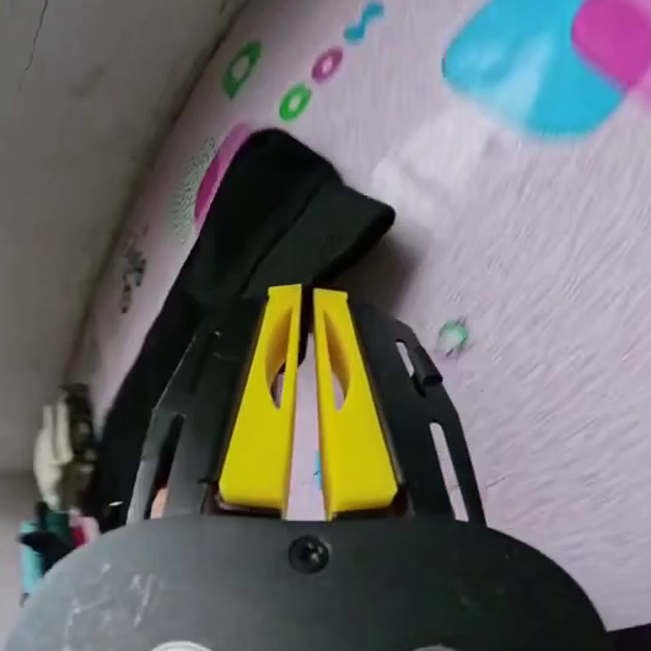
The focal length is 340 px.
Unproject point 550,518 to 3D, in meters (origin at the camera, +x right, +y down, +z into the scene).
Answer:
(0.108, 0.096, 0.133)

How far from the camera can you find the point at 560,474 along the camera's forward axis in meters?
0.134

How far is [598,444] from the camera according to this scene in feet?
0.409

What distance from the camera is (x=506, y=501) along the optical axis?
0.149 metres

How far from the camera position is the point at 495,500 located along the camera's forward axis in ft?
0.501

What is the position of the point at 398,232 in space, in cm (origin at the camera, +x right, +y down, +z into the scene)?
(4.6, -5.7, 20.5)

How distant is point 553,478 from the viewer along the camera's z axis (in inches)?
5.36

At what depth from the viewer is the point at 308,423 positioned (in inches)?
9.45

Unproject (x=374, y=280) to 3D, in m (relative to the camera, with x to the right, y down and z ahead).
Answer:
(0.031, -0.028, 0.216)

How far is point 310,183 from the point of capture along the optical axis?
0.804 feet

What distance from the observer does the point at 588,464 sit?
12.6 cm

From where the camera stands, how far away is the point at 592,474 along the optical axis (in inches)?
4.89
